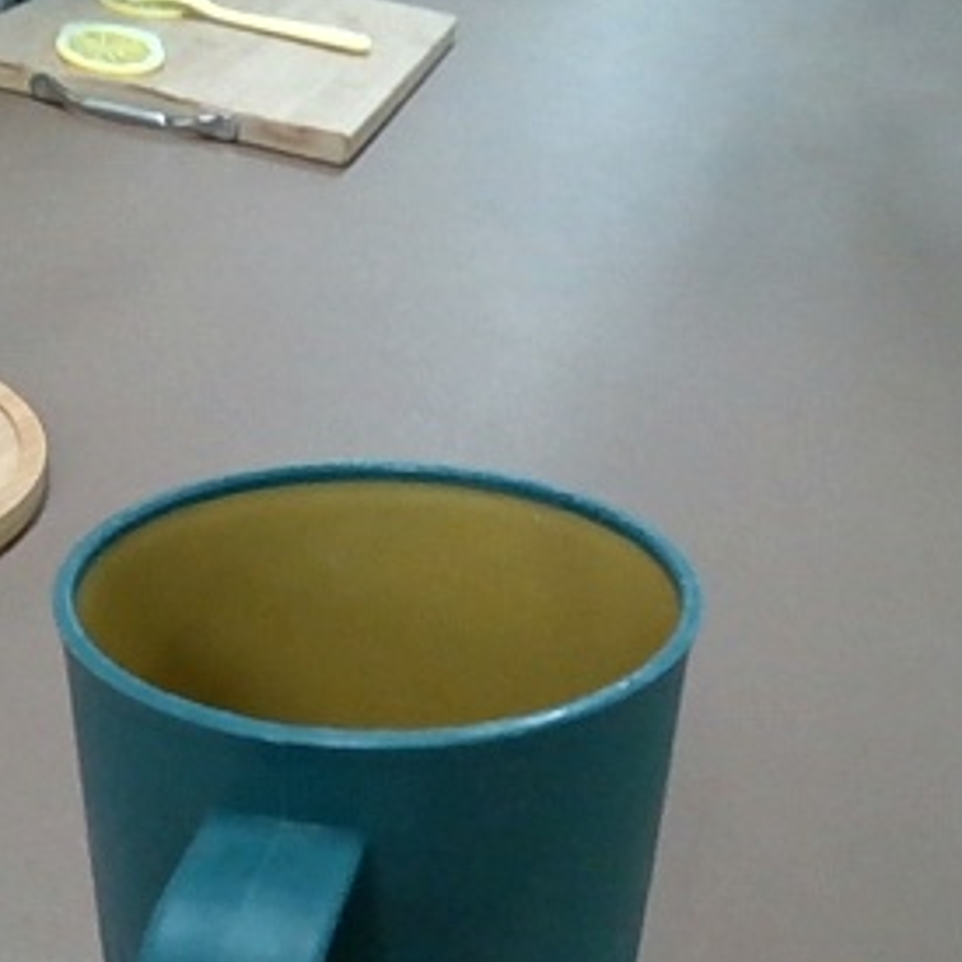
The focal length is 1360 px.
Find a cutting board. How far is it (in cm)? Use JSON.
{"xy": [302, 103], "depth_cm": 73.9}
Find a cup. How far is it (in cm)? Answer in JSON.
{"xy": [372, 690], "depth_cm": 20.6}
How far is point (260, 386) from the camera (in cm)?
50.9
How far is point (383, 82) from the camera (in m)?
0.802
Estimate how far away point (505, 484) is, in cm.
19.1
